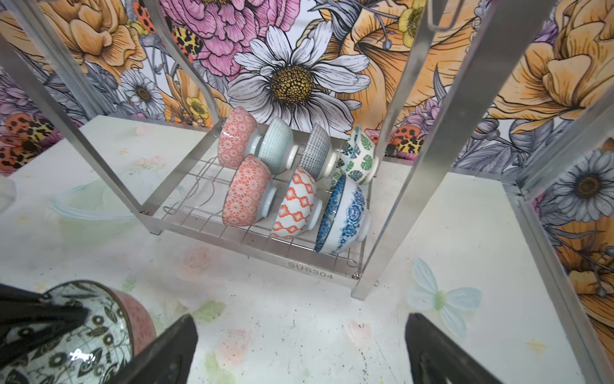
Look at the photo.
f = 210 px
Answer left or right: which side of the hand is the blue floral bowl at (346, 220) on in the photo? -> right
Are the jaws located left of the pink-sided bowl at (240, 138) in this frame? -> no
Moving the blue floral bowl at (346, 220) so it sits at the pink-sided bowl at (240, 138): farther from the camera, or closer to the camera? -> farther
